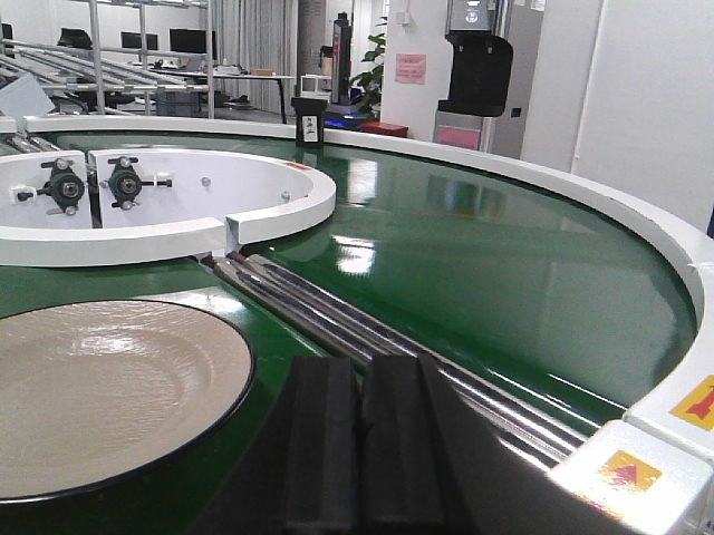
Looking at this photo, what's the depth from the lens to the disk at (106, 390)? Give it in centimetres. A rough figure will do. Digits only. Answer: 38
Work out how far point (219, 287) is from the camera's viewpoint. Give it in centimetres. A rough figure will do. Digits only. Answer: 60
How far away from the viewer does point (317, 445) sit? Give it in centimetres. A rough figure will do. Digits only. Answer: 9
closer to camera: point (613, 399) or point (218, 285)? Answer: point (613, 399)
